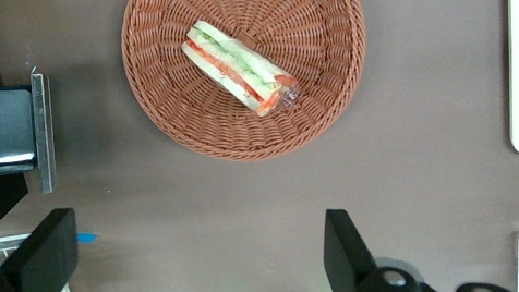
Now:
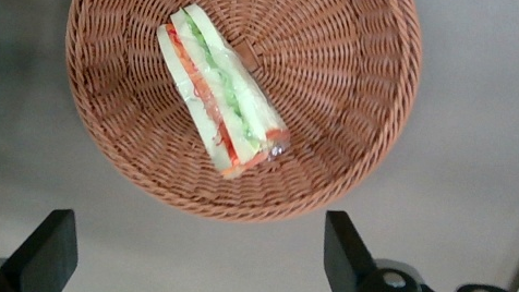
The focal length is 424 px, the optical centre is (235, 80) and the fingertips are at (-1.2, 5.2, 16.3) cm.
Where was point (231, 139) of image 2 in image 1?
[255, 90]
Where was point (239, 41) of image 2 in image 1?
[237, 32]
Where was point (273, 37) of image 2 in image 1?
[258, 20]
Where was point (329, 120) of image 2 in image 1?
[320, 60]
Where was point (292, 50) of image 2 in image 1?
[274, 23]
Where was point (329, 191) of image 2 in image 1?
[337, 105]
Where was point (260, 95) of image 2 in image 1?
[263, 59]
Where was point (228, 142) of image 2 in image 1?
[253, 92]
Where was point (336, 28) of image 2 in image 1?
out of view
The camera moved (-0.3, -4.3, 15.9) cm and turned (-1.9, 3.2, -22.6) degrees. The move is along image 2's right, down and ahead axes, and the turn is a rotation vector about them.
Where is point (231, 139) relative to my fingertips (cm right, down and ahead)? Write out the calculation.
In image 1: (255, 90)
Lens distortion: small
Corrected for the turn = (255, 90) rotated by (1.9, -3.2, 22.6) degrees = (229, 79)
Parallax in y = 79 - 139 = -60 px
Pixels from centre = 79 - 80 = -1 px
Depth = (focal length * move down - pixels from centre * move ahead) / parallax = (424 * (-4.3) - (-1) * 15.9) / (-60) = (-1823.2 - (-15.9)) / (-60) = -1807.3 / (-60) = 30.1 cm
Right of the camera = (x - centre x) * depth / focal length = (231 - 235) * 30.1 / 424 = -0.3 cm
Down from the camera = (y - centre y) * depth / focal length = (139 - 80) * 30.1 / 424 = 4.2 cm
Offset = (right, down, depth) - fingertips = (-0.3, 4.2, 30.1) - (-1.2, 5.2, 16.3) = (0.9, -1.0, 13.8) cm
Between the fingers? no
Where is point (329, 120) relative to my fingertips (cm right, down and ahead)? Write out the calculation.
In image 1: (320, 60)
Lens distortion: small
Corrected for the turn = (320, 60) rotated by (1.9, -3.2, 22.6) degrees = (300, 76)
Parallax in y = 76 - 120 = -44 px
Pixels from centre = 76 - 80 = -4 px
Depth = (focal length * move down - pixels from centre * move ahead) / parallax = (424 * (-4.3) - (-4) * 15.9) / (-44) = (-1823.2 - (-63.6)) / (-44) = -1759.6 / (-44) = 40.0 cm
Right of the camera = (x - centre x) * depth / focal length = (329 - 235) * 40.0 / 424 = 8.9 cm
Down from the camera = (y - centre y) * depth / focal length = (120 - 80) * 40.0 / 424 = 3.8 cm
Offset = (right, down, depth) - fingertips = (8.9, 3.8, 40.0) - (-1.2, 5.2, 16.3) = (10.1, -1.4, 23.7) cm
Between the fingers? no
